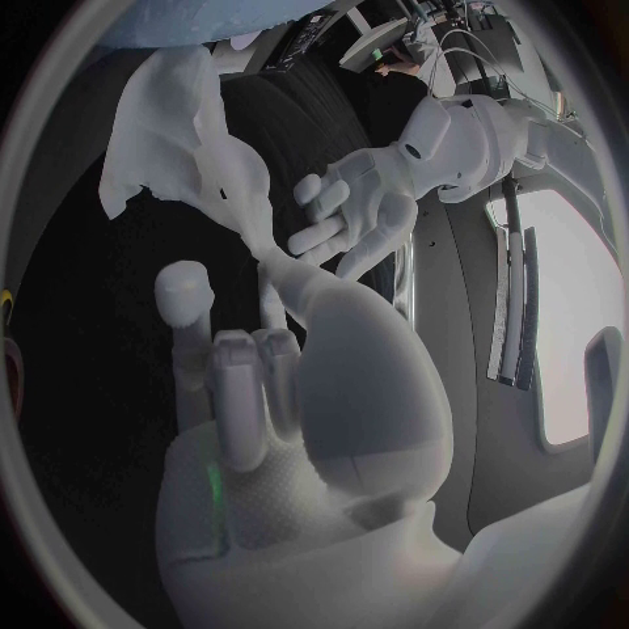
**The point at (370, 143): more than 0.81 m from the lens or not? Answer in JSON.**
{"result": true}

